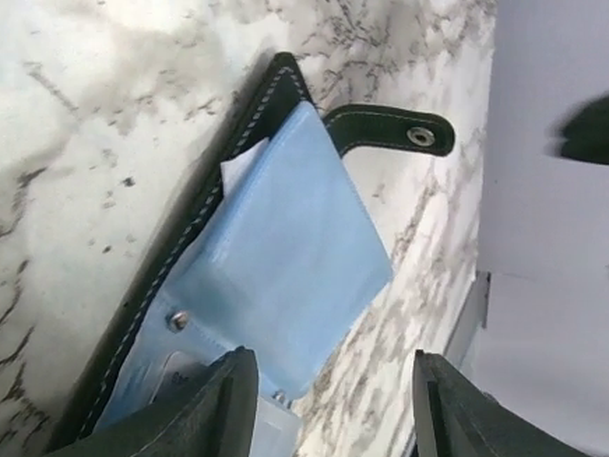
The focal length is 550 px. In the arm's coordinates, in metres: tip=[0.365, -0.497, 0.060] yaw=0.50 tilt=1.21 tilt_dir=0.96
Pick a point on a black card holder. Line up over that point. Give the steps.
Black card holder: at (355, 126)
Where the gripper would land: (240, 342)
Error right in the image ≈ 0.077 m
Error up in the image ≈ 0.050 m
Image right, in the arm's axes = (cos(yaw), sin(yaw)) = (cos(0.50), sin(0.50)) = (0.878, 0.479)
Image up, in the arm's axes = (-sin(yaw), cos(yaw)) = (-0.479, 0.878)
Move = error right × image right + error up × image up = 0.077 × (0.878, 0.479) + 0.050 × (-0.479, 0.878) = (0.044, 0.081) m
Goal = tip + move = (0.365, -0.497) + (0.044, 0.081) = (0.409, -0.416) m
Length of the move = √(0.044² + 0.081²) = 0.092 m
Lined up already (within 0.02 m)? 0.092 ≥ 0.02, so no
